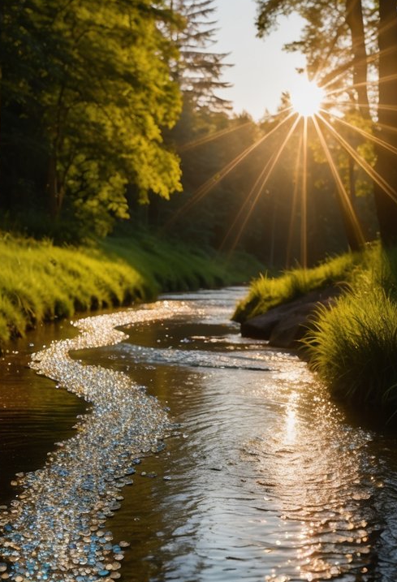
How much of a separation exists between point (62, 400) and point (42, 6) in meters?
13.9

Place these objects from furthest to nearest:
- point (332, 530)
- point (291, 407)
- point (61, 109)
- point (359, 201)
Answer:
point (359, 201) > point (61, 109) > point (291, 407) > point (332, 530)

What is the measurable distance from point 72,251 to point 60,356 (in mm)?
11139

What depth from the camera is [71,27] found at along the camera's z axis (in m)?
20.3

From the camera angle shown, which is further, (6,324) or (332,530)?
(6,324)

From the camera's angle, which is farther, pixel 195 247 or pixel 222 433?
pixel 195 247

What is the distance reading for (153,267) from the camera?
97.6 ft

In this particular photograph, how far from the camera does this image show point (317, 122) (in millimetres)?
18786

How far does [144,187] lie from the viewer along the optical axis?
23504 millimetres

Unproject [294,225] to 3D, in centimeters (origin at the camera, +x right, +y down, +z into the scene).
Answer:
(846, -580, 6984)

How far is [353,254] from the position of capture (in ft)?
49.2

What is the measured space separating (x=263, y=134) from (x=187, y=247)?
80.8ft

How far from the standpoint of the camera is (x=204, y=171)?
52.2 meters

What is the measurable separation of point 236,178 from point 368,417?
56.0m

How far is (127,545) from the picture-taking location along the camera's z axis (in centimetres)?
391

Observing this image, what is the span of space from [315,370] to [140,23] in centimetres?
1379

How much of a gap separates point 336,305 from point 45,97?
12.4 meters

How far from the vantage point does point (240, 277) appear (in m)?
48.6

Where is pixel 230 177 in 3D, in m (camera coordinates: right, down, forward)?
(2.49, -8.66, 60.59)

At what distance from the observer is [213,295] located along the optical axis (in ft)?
94.4

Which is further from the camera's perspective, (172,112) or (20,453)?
(172,112)

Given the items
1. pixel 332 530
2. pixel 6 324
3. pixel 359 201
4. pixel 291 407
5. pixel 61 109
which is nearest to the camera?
pixel 332 530

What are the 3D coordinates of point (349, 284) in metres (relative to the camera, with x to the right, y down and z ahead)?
(2.17, -0.09, 11.33)
